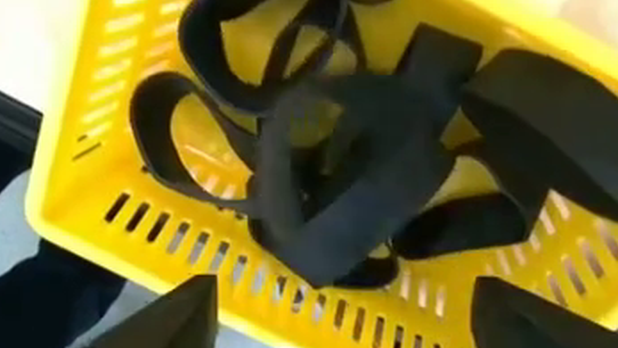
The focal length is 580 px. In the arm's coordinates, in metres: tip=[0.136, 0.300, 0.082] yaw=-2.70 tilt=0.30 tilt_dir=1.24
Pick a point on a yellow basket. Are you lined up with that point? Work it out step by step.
Yellow basket: pixel (253, 313)
Going straight down, the gripper lands at: (377, 145)
Offset right in the image ≈ -0.030 m
Offset up in the image ≈ -0.048 m
Image right, in the arm's axes = (cos(yaw), sin(yaw)) = (cos(-2.70), sin(-2.70)) = (-0.904, -0.427)
Image up, in the arm's axes = (-sin(yaw), cos(yaw)) = (0.427, -0.904)
Move = offset right × image right + offset up × image up = -0.030 × (-0.904, -0.427) + (-0.048) × (0.427, -0.904) = (0.007, 0.056) m
Target = tip + move = (0.136, 0.300) + (0.007, 0.056) = (0.143, 0.356) m
Distance to move = √(0.007² + 0.056²) = 0.056 m
Lined up (within 0.02 m)? 0.056 ≥ 0.02, so no
